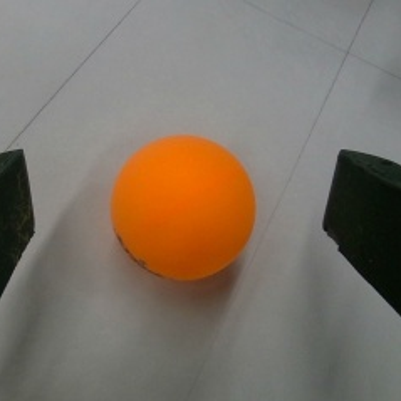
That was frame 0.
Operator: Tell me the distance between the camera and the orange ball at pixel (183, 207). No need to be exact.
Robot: 85mm.
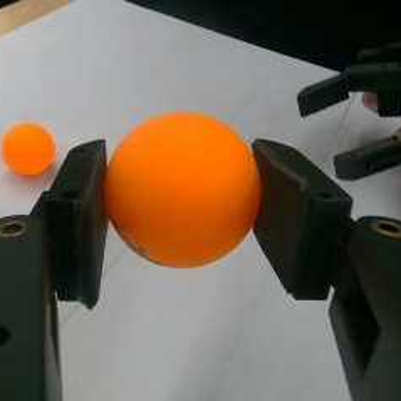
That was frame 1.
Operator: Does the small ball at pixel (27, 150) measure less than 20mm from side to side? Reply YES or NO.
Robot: NO.
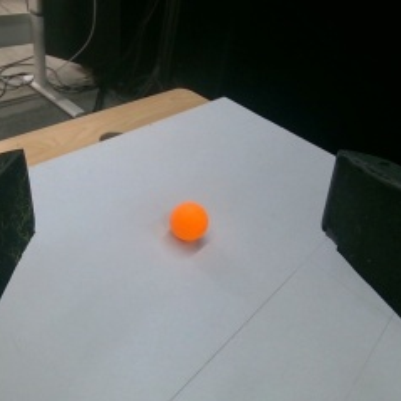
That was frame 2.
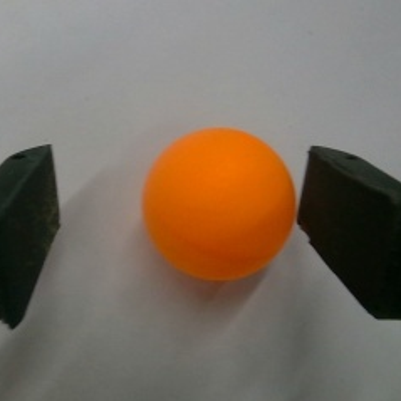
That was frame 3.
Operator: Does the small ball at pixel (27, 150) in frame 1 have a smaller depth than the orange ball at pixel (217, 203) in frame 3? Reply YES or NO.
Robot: NO.
